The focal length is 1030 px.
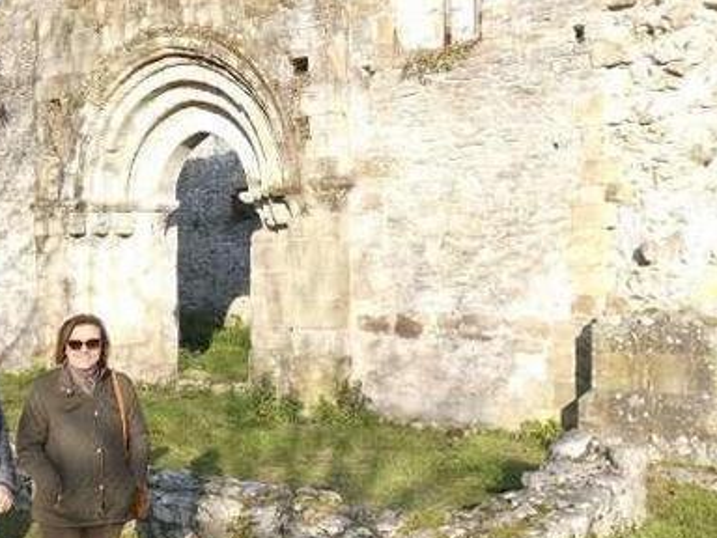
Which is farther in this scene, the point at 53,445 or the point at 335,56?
the point at 335,56

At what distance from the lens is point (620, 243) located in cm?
886

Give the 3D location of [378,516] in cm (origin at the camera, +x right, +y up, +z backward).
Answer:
(11, -142, -590)

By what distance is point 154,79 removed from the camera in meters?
11.4

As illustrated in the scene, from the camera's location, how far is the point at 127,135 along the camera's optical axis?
11780mm

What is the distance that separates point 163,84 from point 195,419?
153 inches

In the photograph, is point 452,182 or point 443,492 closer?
point 443,492

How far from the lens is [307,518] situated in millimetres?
5868

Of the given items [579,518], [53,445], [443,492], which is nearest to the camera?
[53,445]

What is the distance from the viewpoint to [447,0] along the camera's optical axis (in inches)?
404

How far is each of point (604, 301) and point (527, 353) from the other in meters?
0.81

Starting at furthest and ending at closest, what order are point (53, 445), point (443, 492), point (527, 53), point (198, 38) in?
point (198, 38) > point (527, 53) > point (443, 492) > point (53, 445)

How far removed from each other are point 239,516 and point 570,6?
5303 millimetres

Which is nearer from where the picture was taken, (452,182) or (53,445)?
(53,445)

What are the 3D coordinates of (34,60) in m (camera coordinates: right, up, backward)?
(-4.05, 2.61, -12.69)

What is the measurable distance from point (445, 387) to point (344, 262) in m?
1.53

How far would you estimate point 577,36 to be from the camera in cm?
896

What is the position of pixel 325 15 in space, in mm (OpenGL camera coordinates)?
(-334, 2400, -10045)

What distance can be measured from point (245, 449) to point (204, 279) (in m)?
9.08

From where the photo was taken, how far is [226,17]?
35.0ft

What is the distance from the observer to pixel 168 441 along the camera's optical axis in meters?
8.88

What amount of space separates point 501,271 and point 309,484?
9.21 ft

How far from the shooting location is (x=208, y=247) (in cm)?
1761
